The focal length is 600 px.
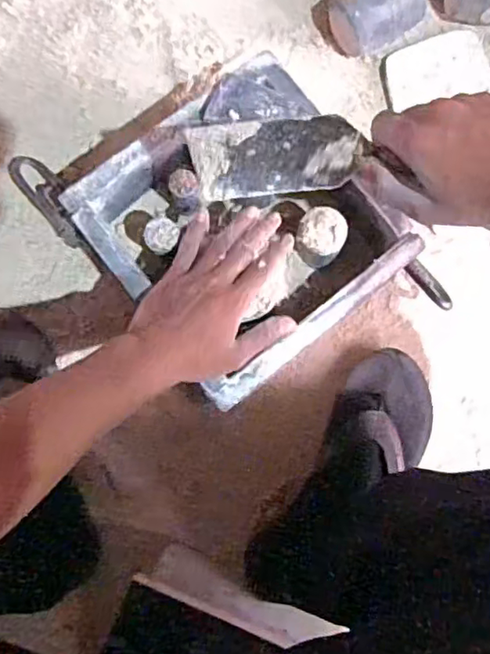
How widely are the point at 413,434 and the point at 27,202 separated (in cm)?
47.4

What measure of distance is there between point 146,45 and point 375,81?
26.3 cm

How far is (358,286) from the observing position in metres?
0.533

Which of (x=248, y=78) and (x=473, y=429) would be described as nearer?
(x=248, y=78)

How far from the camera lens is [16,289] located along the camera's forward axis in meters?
0.635

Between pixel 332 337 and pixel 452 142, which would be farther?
pixel 332 337

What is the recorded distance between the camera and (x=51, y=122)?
654 millimetres

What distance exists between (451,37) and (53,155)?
1.545ft

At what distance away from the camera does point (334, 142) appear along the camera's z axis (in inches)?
16.44

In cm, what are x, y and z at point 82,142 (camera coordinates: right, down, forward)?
(-17.5, -20.0, 65.4)

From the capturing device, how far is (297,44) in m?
0.678

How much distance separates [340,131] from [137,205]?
0.257 metres

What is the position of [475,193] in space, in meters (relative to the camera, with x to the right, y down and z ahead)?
(0.143, -0.083, 0.362)

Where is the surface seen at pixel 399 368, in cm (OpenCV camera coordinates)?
(16.7, 4.4, 64.1)

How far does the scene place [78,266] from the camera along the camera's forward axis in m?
0.645

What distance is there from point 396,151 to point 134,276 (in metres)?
0.248

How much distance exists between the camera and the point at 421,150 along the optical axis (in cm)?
37.1

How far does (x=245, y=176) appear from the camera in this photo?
17.85 inches

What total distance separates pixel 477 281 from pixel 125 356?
1.399 feet

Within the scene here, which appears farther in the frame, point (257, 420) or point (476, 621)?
point (257, 420)

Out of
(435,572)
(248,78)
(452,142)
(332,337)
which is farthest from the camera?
(332,337)

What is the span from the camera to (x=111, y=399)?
1.384 ft

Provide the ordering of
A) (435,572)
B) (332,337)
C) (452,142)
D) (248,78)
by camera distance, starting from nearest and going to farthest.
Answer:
(452,142)
(435,572)
(248,78)
(332,337)
